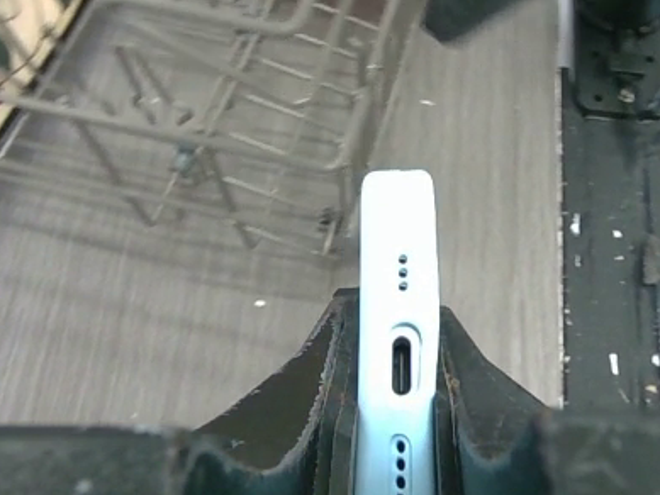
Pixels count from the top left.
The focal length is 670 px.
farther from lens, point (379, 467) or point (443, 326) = Point (443, 326)
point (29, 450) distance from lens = 3.5 centimeters
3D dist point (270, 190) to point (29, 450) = 42.0 centimeters
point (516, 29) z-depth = 49.6 centimeters
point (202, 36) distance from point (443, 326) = 43.0 centimeters
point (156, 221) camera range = 45.0 centimeters
